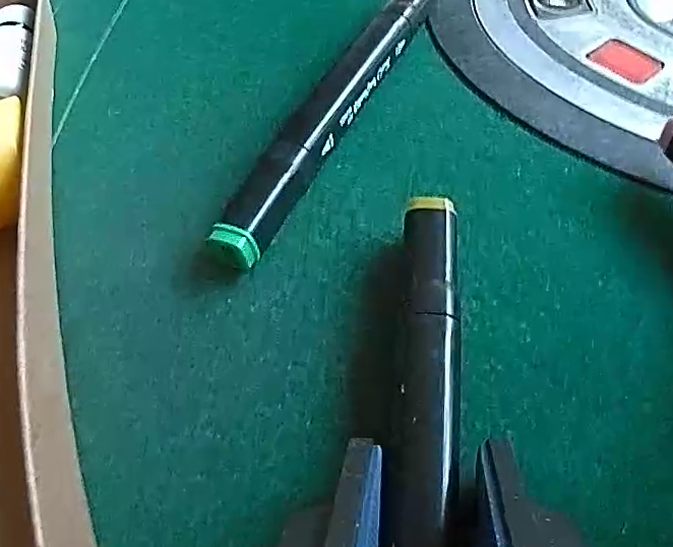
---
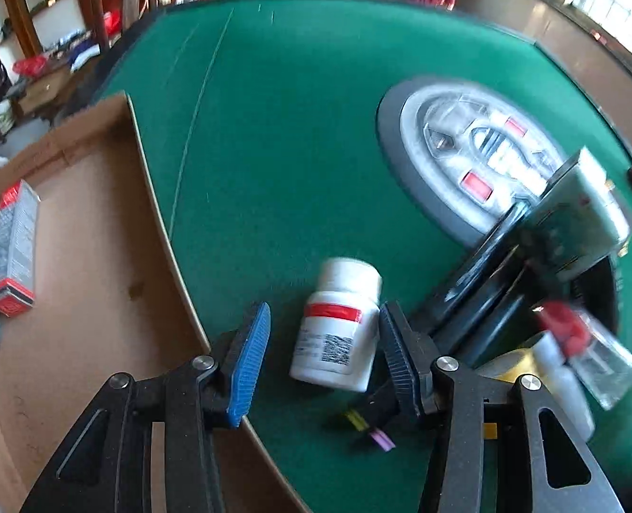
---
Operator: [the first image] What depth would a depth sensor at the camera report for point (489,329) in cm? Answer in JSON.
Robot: {"result_cm": 15}
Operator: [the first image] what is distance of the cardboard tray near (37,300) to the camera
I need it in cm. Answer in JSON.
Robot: {"result_cm": 15}
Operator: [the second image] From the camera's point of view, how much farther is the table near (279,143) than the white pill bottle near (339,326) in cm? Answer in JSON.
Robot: {"result_cm": 9}
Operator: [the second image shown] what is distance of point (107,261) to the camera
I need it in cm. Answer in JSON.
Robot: {"result_cm": 14}
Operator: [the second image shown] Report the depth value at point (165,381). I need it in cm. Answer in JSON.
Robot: {"result_cm": 7}
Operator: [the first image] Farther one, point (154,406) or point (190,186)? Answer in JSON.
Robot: {"result": "point (190,186)"}
